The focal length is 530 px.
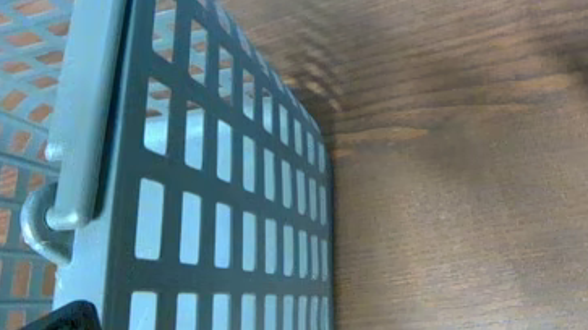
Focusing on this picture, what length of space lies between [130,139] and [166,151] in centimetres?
2.7

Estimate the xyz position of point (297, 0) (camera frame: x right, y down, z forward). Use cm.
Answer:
(0.4, -14.7, 46.9)

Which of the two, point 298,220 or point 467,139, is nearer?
point 298,220

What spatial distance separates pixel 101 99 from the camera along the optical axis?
13.9 cm

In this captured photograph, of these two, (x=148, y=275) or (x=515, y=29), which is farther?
(x=515, y=29)

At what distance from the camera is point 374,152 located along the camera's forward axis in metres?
0.401

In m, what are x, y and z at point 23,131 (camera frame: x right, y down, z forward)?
(-0.203, -0.026, 0.428)

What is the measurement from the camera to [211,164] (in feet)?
0.705

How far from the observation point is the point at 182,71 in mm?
204

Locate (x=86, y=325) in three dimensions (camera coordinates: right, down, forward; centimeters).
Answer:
(-3.6, 2.8, 9.9)

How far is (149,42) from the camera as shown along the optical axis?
0.607ft

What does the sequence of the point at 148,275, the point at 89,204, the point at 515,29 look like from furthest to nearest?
the point at 515,29, the point at 148,275, the point at 89,204

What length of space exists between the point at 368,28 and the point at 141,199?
303 mm

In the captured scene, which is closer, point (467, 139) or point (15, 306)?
point (467, 139)

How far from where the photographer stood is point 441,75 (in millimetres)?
392

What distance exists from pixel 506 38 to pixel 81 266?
0.341 metres

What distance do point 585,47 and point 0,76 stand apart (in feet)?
1.336

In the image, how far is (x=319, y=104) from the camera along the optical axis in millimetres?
433

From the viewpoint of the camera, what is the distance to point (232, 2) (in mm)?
502

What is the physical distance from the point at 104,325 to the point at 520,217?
28.7 cm

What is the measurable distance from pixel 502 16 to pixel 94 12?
0.324 meters

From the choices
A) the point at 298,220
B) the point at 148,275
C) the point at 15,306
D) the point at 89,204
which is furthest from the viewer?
the point at 15,306

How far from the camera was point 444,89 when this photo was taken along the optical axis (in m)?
0.388
